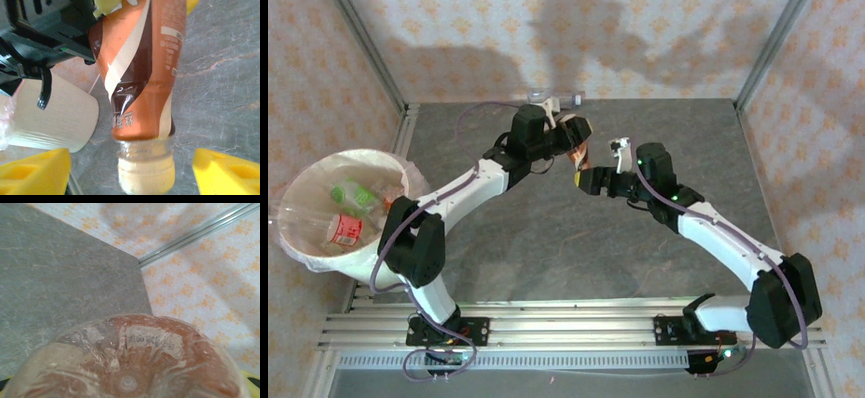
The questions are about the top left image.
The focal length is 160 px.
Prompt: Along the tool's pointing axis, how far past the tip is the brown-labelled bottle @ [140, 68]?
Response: 0.6 cm

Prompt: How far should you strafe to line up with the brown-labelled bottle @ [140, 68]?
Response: 0.4 cm right

